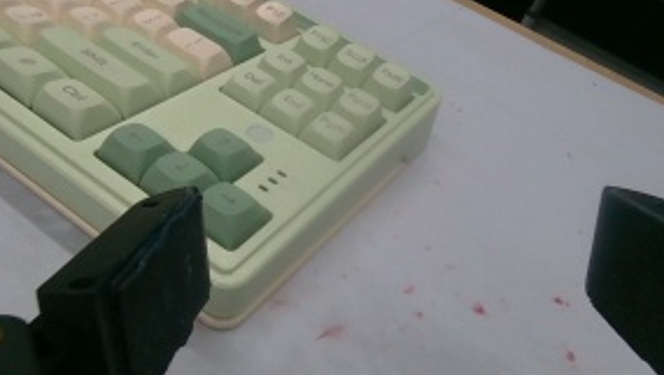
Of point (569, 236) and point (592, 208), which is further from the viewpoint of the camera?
point (592, 208)

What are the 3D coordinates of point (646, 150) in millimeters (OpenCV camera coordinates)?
(215, -26, 334)

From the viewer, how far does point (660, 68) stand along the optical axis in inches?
57.10

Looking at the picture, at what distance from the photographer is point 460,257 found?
0.204 m

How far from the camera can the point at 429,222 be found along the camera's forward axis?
216 millimetres

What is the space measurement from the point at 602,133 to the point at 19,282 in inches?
13.19

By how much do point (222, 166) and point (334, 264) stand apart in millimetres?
53

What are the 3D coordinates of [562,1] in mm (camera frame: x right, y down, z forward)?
(699, -564, 1506)

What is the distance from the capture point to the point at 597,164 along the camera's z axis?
11.78 inches

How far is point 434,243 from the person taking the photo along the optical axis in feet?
0.678

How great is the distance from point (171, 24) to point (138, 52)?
2.7 cm

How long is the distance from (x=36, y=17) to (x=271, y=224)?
0.414 ft

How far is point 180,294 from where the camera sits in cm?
8.6

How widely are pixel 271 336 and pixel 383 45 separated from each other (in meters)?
0.240

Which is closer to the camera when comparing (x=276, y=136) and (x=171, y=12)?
(x=276, y=136)

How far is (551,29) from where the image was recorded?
1.548m

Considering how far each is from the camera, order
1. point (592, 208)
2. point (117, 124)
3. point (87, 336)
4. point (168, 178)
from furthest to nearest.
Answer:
point (592, 208), point (117, 124), point (168, 178), point (87, 336)

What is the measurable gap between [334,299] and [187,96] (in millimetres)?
94

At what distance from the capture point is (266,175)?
0.174m

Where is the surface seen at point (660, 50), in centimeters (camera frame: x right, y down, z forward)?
(95.6, -40.1, 142.7)

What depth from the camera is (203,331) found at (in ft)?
0.495

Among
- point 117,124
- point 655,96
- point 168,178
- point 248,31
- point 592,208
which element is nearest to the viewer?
point 168,178

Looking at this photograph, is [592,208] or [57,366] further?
[592,208]
